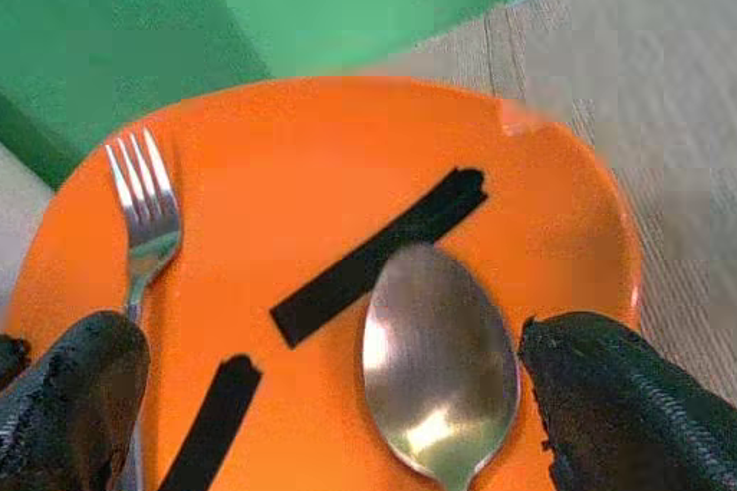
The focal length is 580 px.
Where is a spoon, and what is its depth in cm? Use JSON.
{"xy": [438, 371], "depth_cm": 16.1}
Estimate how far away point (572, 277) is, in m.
0.16
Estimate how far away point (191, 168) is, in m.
0.25
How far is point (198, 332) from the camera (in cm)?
21.4
